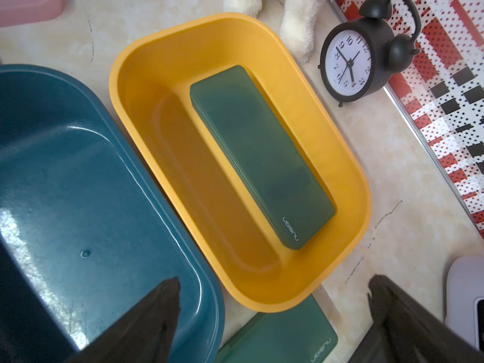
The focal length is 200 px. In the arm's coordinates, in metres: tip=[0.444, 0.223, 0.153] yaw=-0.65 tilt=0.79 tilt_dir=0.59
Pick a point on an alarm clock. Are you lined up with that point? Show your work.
Alarm clock: pixel (364, 54)
Where the gripper would land if lowered vertically: (235, 264)
Gap right in the image ≈ 0.130 m
Gap up in the image ≈ 0.223 m
Image right, in the arm's axes = (cos(yaw), sin(yaw)) = (cos(-0.65), sin(-0.65)) = (0.796, -0.605)
Image up, in the arm's axes = (-sin(yaw), cos(yaw)) = (0.605, 0.796)
Move = gap right × image right + gap up × image up = 0.130 × (0.796, -0.605) + 0.223 × (0.605, 0.796) = (0.238, 0.099) m
New position = tip + move = (0.444, 0.223) + (0.238, 0.099) = (0.682, 0.322) m
Length of the move = √(0.238² + 0.099²) = 0.258 m
Lined up (within 0.02 m)? 0.258 ≥ 0.02, so no
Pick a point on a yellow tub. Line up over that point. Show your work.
Yellow tub: pixel (269, 275)
Where the gripper would land if lowered vertically: (235, 264)
Gap right in the image ≈ 0.034 m
Gap up in the image ≈ -0.009 m
Image right, in the arm's axes = (cos(yaw), sin(yaw)) = (cos(-0.65), sin(-0.65)) = (0.796, -0.605)
Image up, in the arm's axes = (-sin(yaw), cos(yaw)) = (0.605, 0.796)
Move = gap right × image right + gap up × image up = 0.034 × (0.796, -0.605) + (-0.009) × (0.605, 0.796) = (0.022, -0.028) m
New position = tip + move = (0.444, 0.223) + (0.022, -0.028) = (0.466, 0.195) m
Length of the move = √(0.022² + (-0.028)²) = 0.036 m
Lined up to begin with (within 0.02 m)? 0.036 ≥ 0.02, so no
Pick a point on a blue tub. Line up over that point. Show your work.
Blue tub: pixel (94, 237)
Where the gripper would land if lowered vertically: (235, 264)
Gap right in the image ≈ -0.129 m
Gap up in the image ≈ 0.024 m
Image right, in the arm's axes = (cos(yaw), sin(yaw)) = (cos(-0.65), sin(-0.65)) = (0.796, -0.605)
Image up, in the arm's axes = (-sin(yaw), cos(yaw)) = (0.605, 0.796)
Move = gap right × image right + gap up × image up = -0.129 × (0.796, -0.605) + 0.024 × (0.605, 0.796) = (-0.088, 0.097) m
New position = tip + move = (0.444, 0.223) + (-0.088, 0.097) = (0.356, 0.320) m
Length of the move = √((-0.088)² + 0.097²) = 0.131 m
Lined up to begin with (within 0.02 m)? 0.131 ≥ 0.02, so no
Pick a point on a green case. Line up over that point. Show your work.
Green case: pixel (231, 106)
Where the gripper would land if lowered vertically: (235, 264)
Gap right in the image ≈ -0.017 m
Gap up in the image ≈ 0.155 m
Image right, in the arm's axes = (cos(yaw), sin(yaw)) = (cos(-0.65), sin(-0.65)) = (0.796, -0.605)
Image up, in the arm's axes = (-sin(yaw), cos(yaw)) = (0.605, 0.796)
Move = gap right × image right + gap up × image up = -0.017 × (0.796, -0.605) + 0.155 × (0.605, 0.796) = (0.080, 0.134) m
New position = tip + move = (0.444, 0.223) + (0.080, 0.134) = (0.524, 0.357) m
Length of the move = √(0.080² + 0.134²) = 0.156 m
Lined up to begin with (within 0.02 m)? 0.156 ≥ 0.02, so no
